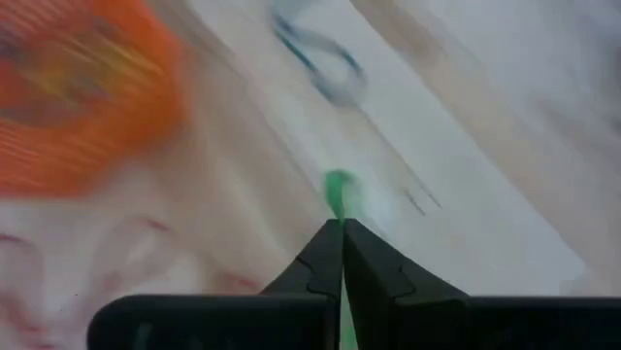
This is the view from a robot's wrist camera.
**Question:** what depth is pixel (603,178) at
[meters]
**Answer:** 0.184 m.

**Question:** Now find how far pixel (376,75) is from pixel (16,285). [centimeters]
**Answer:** Straight line: 24.2 cm.

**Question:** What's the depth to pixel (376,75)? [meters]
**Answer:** It's roughly 0.208 m from the lens.

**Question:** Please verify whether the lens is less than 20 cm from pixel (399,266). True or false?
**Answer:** true

